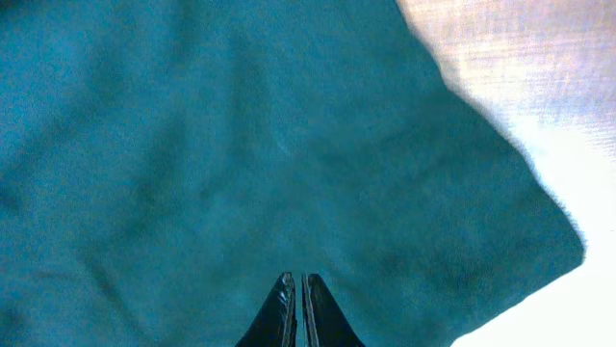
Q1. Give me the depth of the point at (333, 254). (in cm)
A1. 16.9 centimeters

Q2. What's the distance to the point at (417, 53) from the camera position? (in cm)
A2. 17.0 centimeters

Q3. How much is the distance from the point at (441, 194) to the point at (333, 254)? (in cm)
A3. 6.6 centimeters

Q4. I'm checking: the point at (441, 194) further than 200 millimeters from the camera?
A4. no

